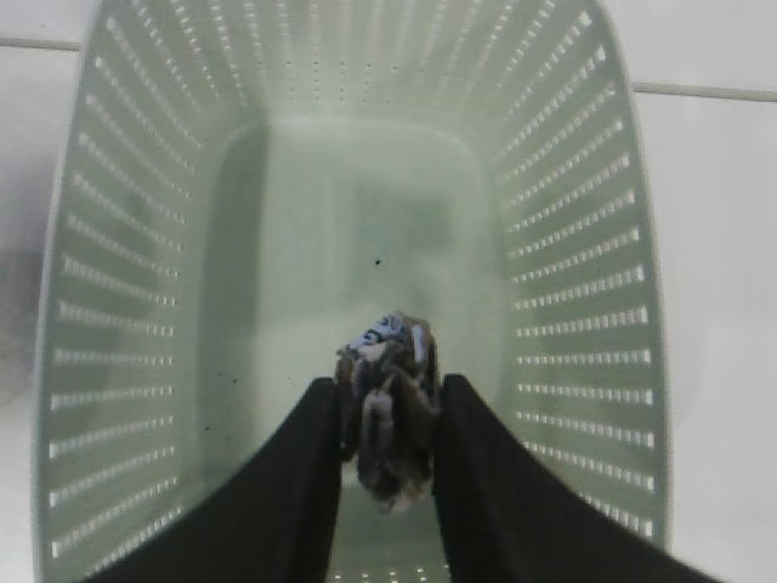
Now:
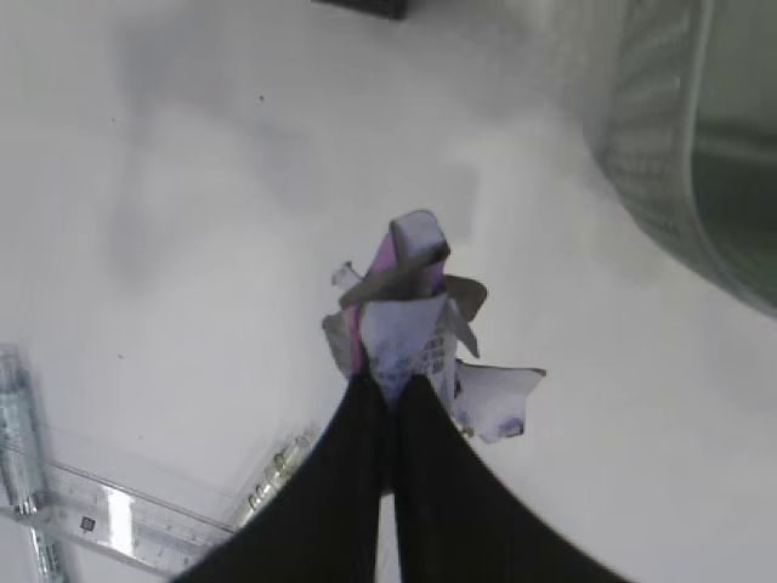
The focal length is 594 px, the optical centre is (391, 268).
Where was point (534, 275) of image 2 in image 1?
out of view
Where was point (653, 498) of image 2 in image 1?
out of view
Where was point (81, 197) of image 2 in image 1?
out of view
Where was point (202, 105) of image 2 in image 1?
out of view
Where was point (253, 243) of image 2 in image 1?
out of view
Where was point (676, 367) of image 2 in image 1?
out of view
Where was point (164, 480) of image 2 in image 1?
out of view
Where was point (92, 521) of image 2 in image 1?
out of view
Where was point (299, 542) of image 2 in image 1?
on the gripper
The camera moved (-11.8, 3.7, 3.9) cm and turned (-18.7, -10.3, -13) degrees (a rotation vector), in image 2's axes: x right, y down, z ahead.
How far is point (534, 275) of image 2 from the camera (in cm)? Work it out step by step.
Same point in image 1: out of view, so can't triangulate
Depth ≈ 21.5 cm
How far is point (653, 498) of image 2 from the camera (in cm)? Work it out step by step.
Same point in image 1: out of view, so can't triangulate
Depth ≈ 22.7 cm
